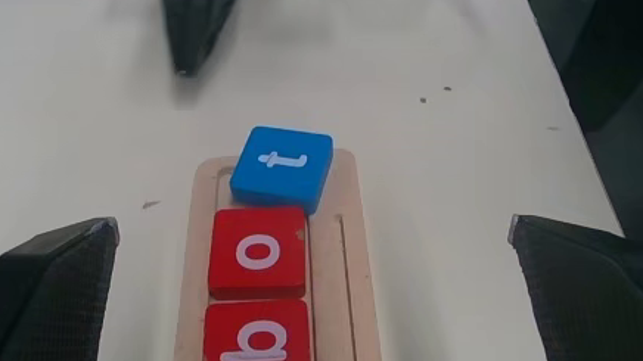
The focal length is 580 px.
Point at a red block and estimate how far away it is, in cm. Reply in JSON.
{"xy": [257, 342], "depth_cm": 14.9}
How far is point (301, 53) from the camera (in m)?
0.26
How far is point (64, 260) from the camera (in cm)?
8.1
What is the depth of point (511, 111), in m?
0.23
